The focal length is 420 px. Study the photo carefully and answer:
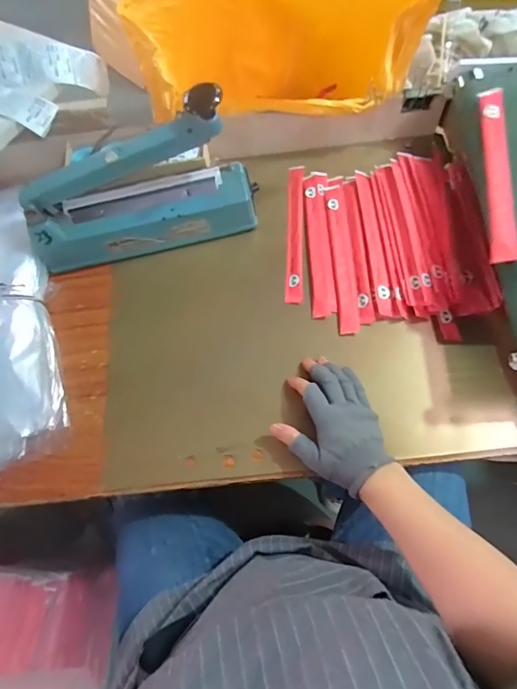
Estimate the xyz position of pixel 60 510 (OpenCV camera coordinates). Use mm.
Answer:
(-457, 386, 969)

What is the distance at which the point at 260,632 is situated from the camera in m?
0.262

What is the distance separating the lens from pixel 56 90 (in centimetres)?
58.7

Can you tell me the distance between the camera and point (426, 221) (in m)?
0.571

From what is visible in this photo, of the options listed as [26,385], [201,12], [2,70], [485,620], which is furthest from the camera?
[201,12]

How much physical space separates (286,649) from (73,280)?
541 millimetres

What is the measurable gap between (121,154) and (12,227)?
235mm

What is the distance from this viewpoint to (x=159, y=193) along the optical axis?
0.560m

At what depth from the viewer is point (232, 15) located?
699mm

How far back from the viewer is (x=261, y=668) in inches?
9.37

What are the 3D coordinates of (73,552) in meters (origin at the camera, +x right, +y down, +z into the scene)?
(-0.413, 0.465, 0.934)

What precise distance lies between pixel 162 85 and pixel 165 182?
0.153 meters

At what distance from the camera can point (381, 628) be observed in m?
0.237

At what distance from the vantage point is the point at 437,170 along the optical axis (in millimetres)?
594

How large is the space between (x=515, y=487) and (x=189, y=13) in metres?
1.089

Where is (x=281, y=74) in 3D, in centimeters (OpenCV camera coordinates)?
(4.6, -53.5, 82.8)

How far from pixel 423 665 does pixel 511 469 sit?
2.770 ft

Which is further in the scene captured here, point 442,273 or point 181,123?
point 442,273

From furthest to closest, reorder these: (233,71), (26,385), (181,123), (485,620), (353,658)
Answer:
1. (233,71)
2. (26,385)
3. (181,123)
4. (485,620)
5. (353,658)

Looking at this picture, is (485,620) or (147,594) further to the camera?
(147,594)

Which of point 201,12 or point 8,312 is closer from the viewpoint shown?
point 8,312

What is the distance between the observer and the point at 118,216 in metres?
0.569

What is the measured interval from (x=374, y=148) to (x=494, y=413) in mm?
443
